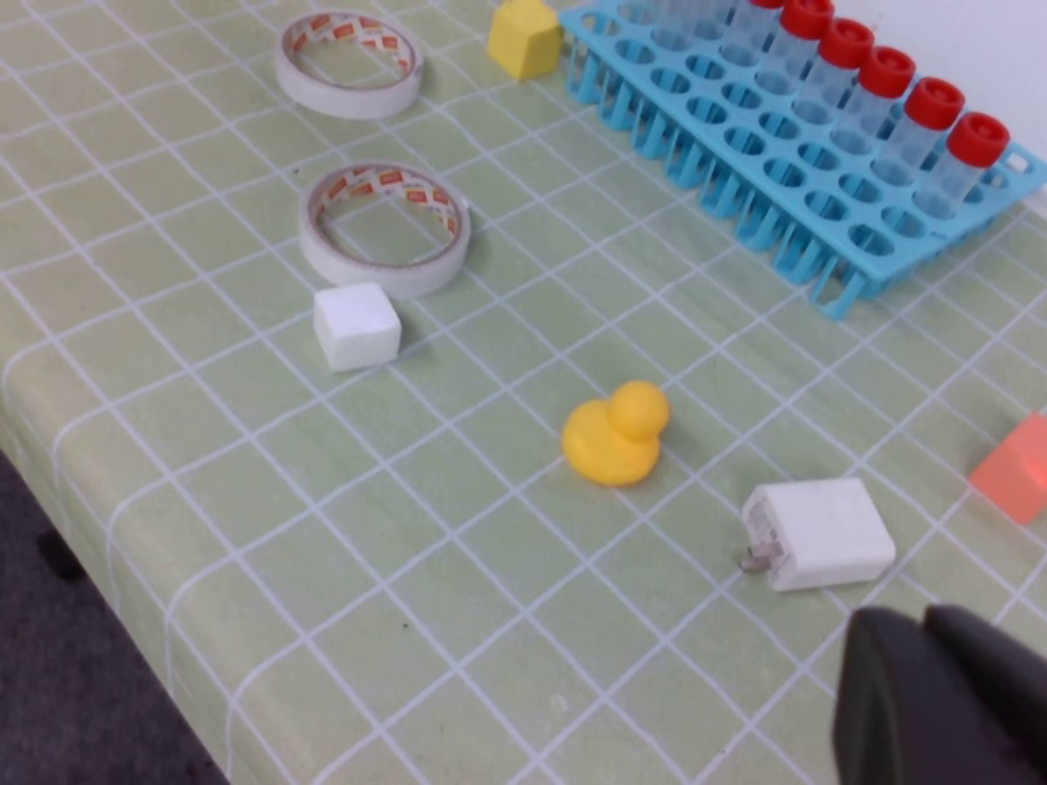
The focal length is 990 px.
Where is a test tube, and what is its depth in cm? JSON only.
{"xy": [936, 102], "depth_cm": 57.3}
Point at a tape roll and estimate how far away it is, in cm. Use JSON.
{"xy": [332, 98], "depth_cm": 60.1}
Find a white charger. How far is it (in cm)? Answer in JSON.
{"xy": [815, 532], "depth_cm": 44.8}
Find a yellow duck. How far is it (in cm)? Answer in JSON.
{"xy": [612, 434], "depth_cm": 46.3}
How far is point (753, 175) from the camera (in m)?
0.575
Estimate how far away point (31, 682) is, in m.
1.079
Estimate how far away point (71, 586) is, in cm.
115.2
